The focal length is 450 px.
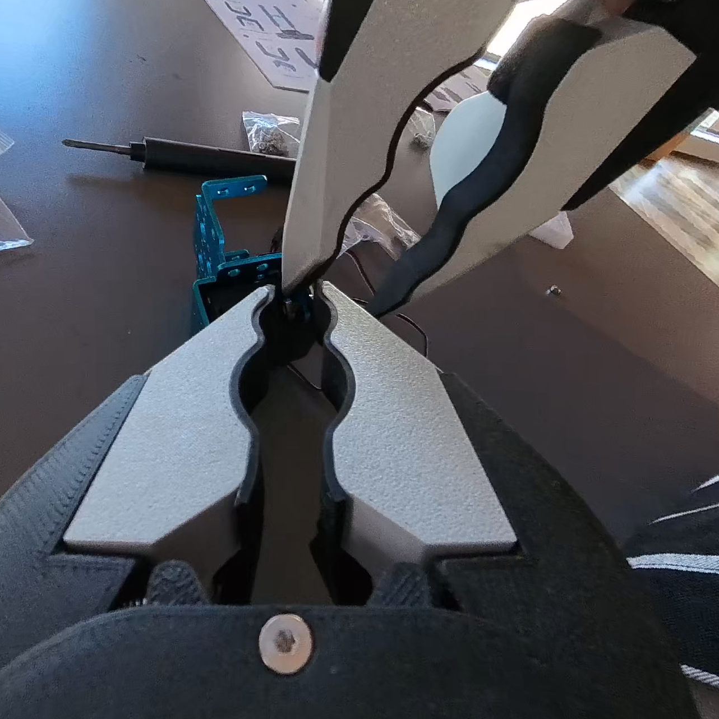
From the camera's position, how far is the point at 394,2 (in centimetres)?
8.6

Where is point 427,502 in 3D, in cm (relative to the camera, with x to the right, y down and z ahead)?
(0.9, 2.1, 7.3)

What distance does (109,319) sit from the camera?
16.9 centimetres

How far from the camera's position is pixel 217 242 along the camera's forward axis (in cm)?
14.8

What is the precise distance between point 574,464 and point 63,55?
389 millimetres

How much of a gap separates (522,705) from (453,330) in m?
0.23

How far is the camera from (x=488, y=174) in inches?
4.88

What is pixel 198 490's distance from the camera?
70 millimetres

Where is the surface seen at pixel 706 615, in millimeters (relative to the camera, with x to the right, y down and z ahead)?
(104, 77, 161)

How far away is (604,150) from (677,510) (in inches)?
7.08

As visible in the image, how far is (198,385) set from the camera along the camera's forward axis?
0.293 feet

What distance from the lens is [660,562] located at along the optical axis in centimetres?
18.4

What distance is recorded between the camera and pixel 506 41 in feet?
9.20

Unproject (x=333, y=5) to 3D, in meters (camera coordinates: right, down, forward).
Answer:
(-0.006, -0.070, 0.085)

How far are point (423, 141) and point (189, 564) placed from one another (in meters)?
0.42

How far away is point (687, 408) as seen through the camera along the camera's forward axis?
1.092 feet
